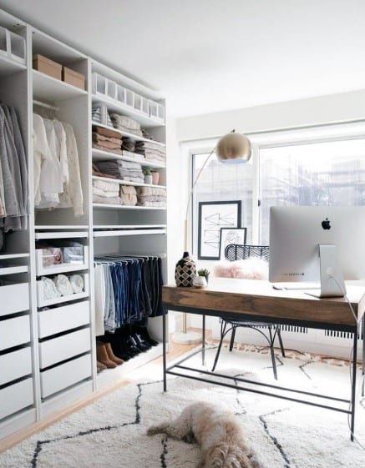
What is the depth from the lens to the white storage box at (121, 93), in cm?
309.6
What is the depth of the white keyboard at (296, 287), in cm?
253.1
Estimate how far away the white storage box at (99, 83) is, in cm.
288.3
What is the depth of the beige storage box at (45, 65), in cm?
241.6
